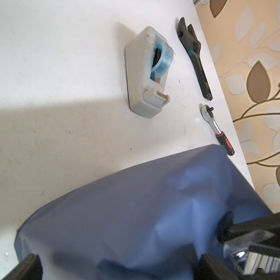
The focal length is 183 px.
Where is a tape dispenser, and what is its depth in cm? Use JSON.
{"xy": [145, 73], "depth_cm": 26.6}
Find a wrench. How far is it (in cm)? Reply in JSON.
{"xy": [193, 57], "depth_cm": 45.5}
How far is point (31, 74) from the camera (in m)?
0.195
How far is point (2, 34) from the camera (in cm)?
18.6
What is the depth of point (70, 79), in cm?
22.5
